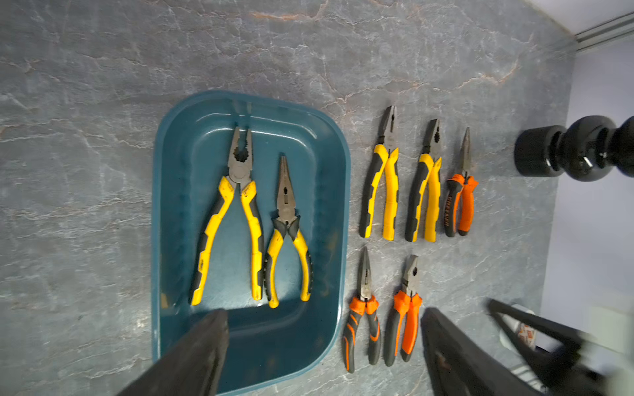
How far are the fingers' ends from the yellow combination pliers located at 241,157? Round it.

0.19 m.

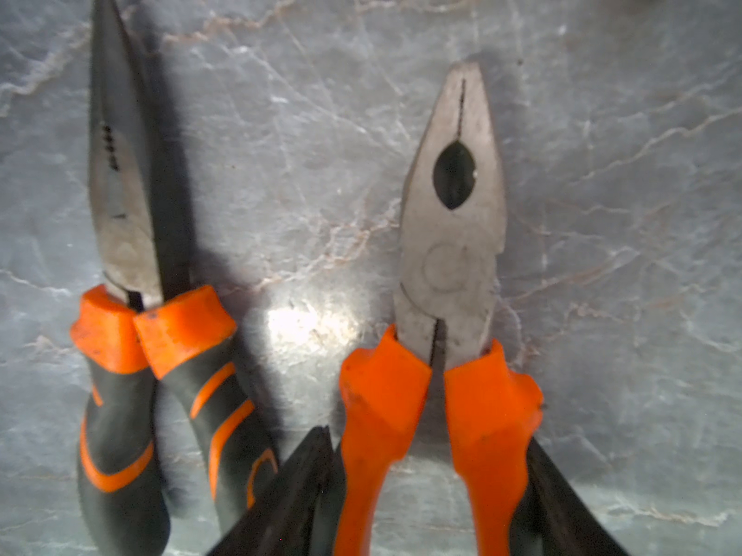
How far are the fingers' ends from the pliers located at 153,331? Round it.

0.08 m.

